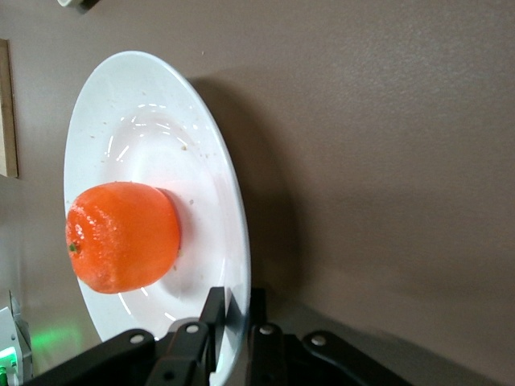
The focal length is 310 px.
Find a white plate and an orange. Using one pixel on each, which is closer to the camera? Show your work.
White plate: pixel (142, 126), depth ≈ 22.2 cm
Orange: pixel (122, 224), depth ≈ 17.5 cm
Comparison: 17.5 < 22.2
Closer to the camera: orange
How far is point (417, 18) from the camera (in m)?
0.111
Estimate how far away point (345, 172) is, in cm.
13.5
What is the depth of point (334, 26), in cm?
13.3
